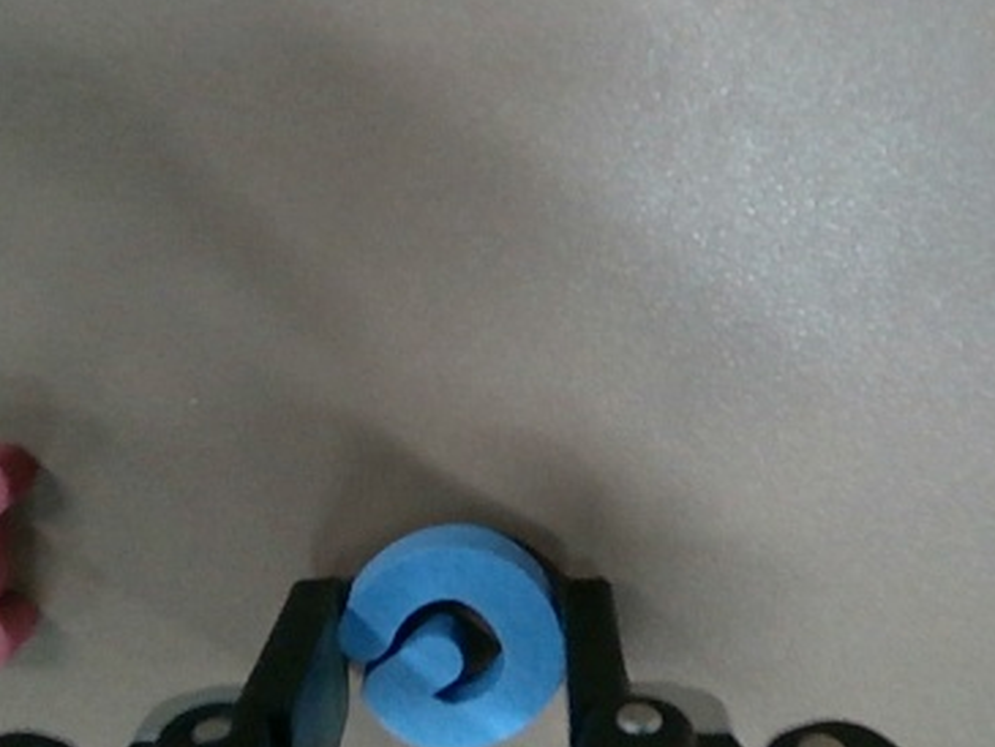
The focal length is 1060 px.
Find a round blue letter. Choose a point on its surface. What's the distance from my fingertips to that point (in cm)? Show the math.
Where the fingertips would meet: pixel (451, 633), depth ≈ 16.4 cm
Round blue letter: pixel (451, 636), depth ≈ 14.4 cm
Forward = object depth - fingertip depth = 14.4 - 16.4 = -2.0 cm
Right of the fingertips ≈ 0.1 cm
Down from the fingertips ≈ -0.7 cm
Distance = √(forward² + right² + down²) = √((-2.0)² + 0.1² + (-0.7)²) = 2.1 cm
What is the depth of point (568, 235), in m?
0.146
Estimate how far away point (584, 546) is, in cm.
15.4
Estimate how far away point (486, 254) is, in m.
0.146
